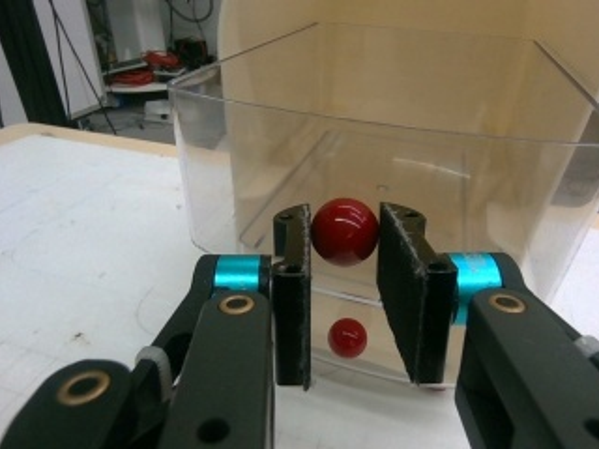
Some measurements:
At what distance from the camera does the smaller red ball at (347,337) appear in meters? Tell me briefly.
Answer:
0.17 m, roughly.
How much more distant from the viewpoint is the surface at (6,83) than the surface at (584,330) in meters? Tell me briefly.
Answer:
Around 0.81 m, I think.
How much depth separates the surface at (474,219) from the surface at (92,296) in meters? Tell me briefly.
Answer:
Around 0.17 m deeper.
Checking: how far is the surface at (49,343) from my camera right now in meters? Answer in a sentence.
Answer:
It's roughly 0.24 m from the lens.
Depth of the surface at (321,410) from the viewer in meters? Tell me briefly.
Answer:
About 0.21 m.
